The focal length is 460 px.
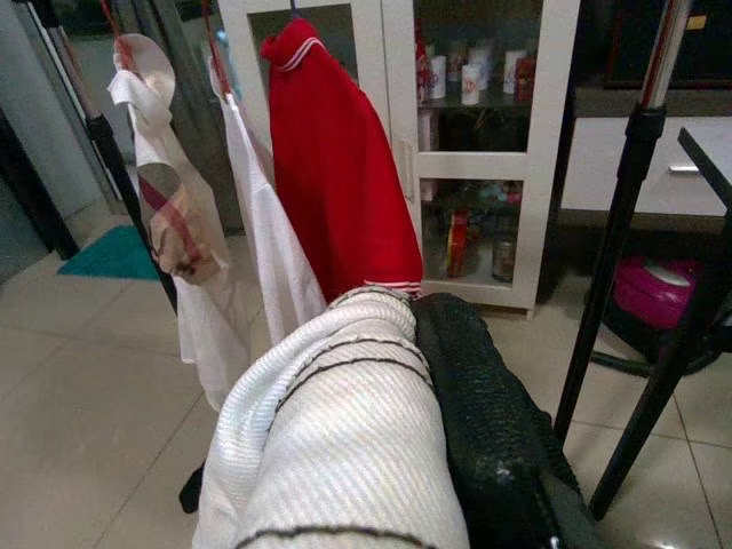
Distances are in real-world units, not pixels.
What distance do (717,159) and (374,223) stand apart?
35.1 centimetres

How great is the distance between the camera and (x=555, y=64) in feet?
2.812

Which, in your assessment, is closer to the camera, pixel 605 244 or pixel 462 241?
pixel 605 244

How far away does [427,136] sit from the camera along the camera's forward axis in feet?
3.356

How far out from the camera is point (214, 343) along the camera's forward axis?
653 millimetres

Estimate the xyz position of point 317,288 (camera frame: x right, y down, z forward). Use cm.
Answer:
(-5.0, 2.3, 48.1)

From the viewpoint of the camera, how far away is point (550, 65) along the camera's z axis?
0.861m

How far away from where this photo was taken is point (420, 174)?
104.7cm

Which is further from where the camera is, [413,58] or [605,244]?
[413,58]

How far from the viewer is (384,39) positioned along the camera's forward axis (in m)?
0.915

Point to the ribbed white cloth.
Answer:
[342, 412]

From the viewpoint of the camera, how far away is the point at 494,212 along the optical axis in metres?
1.103

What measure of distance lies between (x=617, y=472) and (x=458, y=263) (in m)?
0.589

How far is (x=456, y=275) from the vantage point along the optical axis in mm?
1205

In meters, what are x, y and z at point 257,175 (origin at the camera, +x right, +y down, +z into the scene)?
(-0.100, -0.085, 0.428)

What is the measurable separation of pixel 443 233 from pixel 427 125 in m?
0.292

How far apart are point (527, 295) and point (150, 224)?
0.917 m
